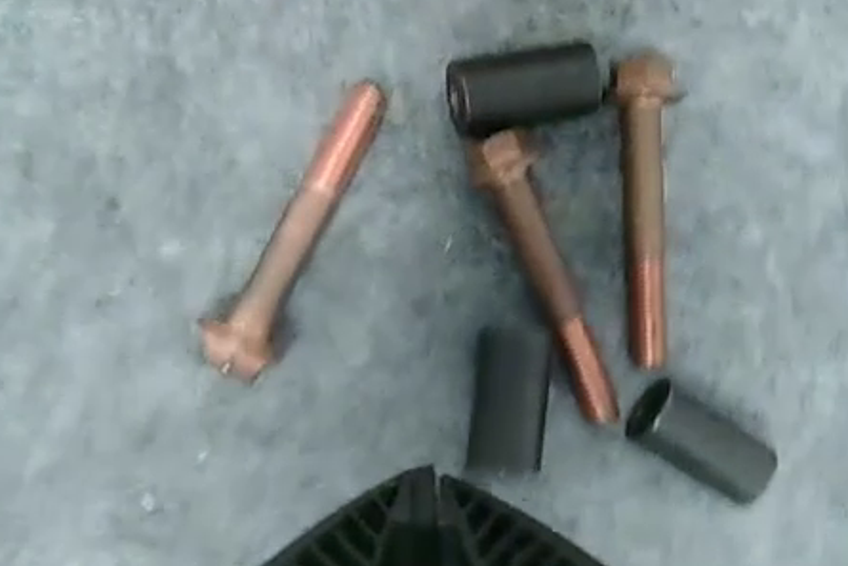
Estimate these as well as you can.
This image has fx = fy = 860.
Prompt: Suppose the camera faces due south. Is the lone bolt at [292, 235] on the west or east side of the outer bolt at [645, 206]?
Response: East

Prompt: Camera's view: is leftward or rightward the way to push the lone bolt at [292, 235] so it ends up touching the outer bolt at [645, 206]?
Response: Rightward

